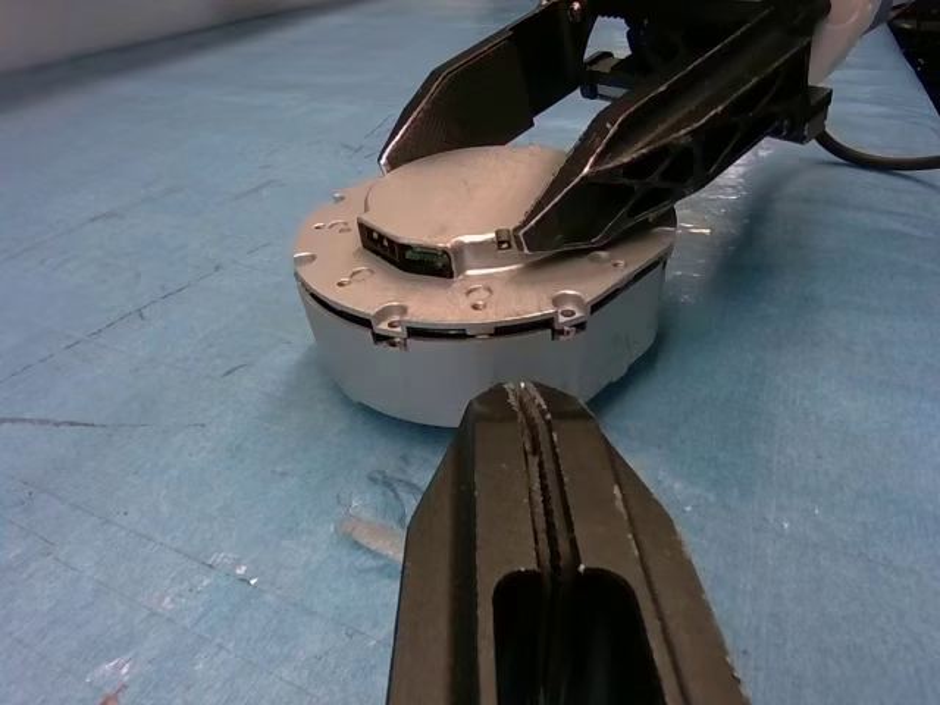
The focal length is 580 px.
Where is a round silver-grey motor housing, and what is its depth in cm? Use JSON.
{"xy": [429, 315], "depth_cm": 11.5}
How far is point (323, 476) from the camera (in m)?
0.133
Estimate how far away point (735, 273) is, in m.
0.187
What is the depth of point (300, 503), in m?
0.127
